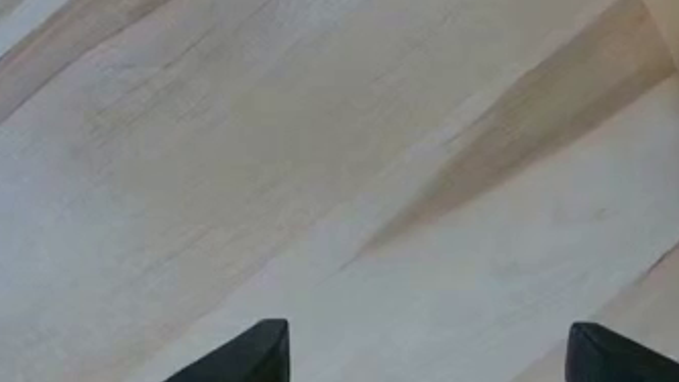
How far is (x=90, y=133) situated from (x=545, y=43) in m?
0.133

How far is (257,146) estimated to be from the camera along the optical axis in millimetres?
192

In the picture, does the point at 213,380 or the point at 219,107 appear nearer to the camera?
the point at 213,380

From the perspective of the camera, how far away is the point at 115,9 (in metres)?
0.179

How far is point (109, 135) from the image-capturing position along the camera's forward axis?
0.186m

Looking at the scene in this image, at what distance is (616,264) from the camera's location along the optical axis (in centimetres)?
21.6

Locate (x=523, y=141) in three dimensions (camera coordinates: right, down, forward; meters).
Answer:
(0.057, -0.015, 0.203)

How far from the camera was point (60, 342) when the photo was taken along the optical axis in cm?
19.5

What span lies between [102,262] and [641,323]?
178 mm

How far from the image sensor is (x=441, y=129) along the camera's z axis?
0.650ft

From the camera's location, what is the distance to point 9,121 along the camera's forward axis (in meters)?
0.181

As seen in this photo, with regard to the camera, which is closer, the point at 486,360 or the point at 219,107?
the point at 219,107

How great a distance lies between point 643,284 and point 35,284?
0.633 ft

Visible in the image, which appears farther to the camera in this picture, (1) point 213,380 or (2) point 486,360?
(2) point 486,360

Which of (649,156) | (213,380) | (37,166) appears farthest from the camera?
(649,156)

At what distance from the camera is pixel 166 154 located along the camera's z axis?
7.43 inches

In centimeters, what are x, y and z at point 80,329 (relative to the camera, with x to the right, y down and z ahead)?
(-7.5, 4.1, 19.5)

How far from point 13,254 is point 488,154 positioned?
14.0cm

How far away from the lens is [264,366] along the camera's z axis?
0.281 feet

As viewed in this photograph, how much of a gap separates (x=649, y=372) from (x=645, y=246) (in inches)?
5.89

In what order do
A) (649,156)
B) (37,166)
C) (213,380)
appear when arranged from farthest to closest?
(649,156), (37,166), (213,380)

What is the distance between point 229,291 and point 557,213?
10.6cm

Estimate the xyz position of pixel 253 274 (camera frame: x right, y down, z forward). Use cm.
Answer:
(-2.5, 2.5, 19.9)
